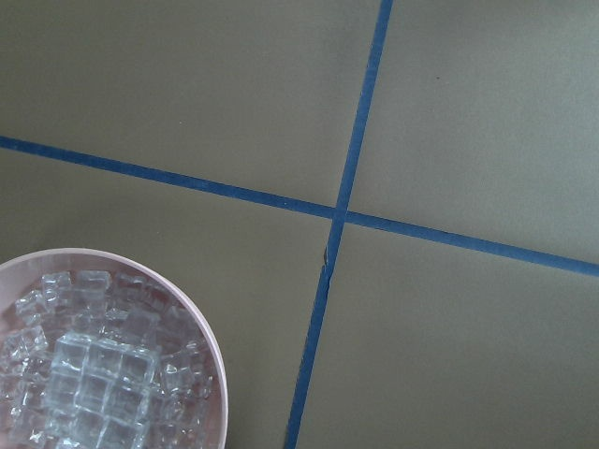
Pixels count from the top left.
Q1. How far back from the lens is the pink bowl (cm)?
A1. ~28.9 cm

Q2. How wide is the ice at pixel (94,387) where the fingers would close on it (cm)?
A2. ~2.1 cm

Q3. Distance of the ice at pixel (94,387) from the lens (cm)?
A3. ~30.3 cm

